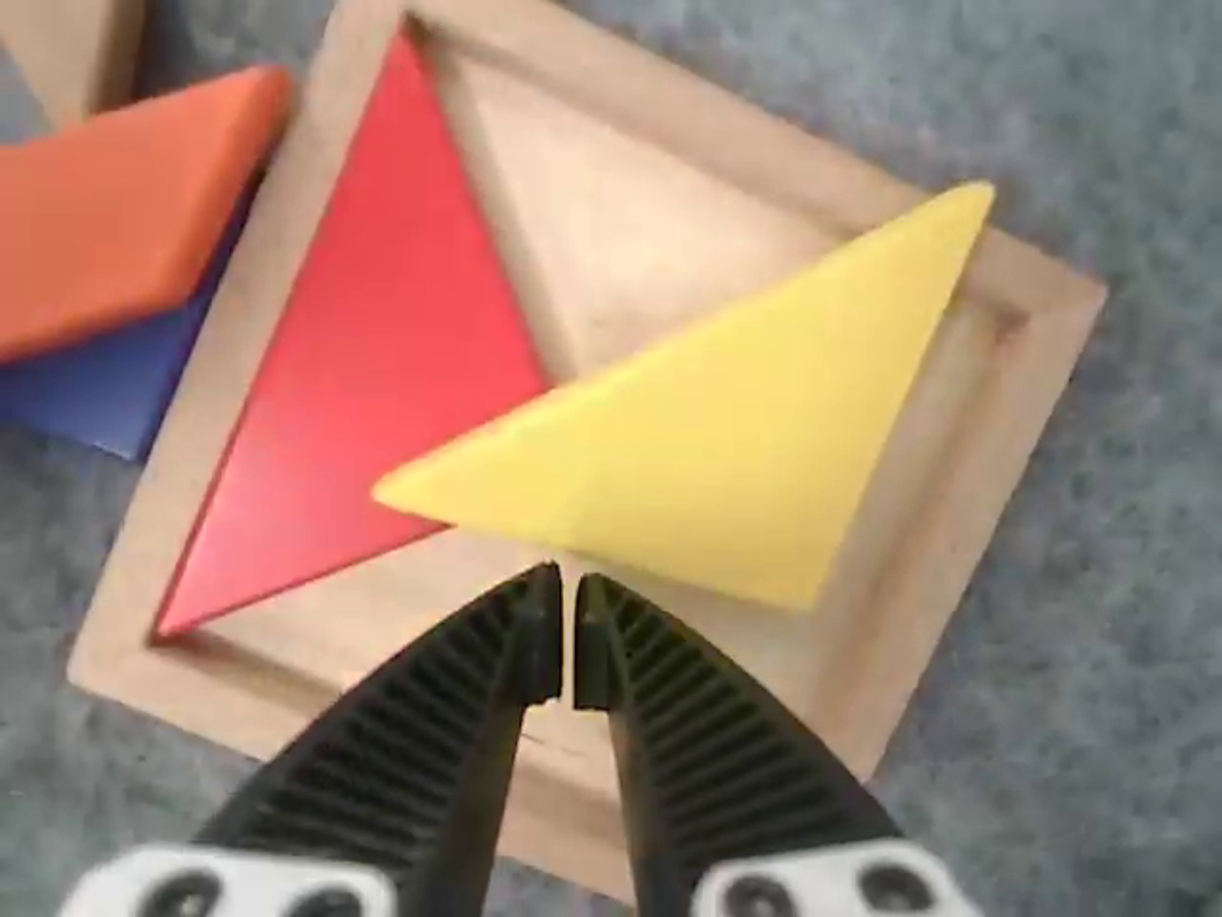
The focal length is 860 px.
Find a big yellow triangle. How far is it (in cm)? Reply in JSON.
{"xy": [726, 449], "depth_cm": 14.1}
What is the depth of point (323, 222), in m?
0.136
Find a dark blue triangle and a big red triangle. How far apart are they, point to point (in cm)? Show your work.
Dark blue triangle: at (98, 394), depth ~ 13.5 cm
Big red triangle: at (361, 423), depth ~ 14.1 cm
Gap across the image ~ 3.9 cm
Depth gap = 14.1 - 13.5 = 0.6 cm
Straight-line distance = sqrt(gap across the image**2 + depth gap**2) = sqrt(3.9**2 + 0.6**2) = 3.9 cm
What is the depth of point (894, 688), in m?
0.148
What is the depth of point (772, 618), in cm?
14.9
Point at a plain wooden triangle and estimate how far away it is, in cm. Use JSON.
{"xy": [65, 50], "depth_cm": 13.3}
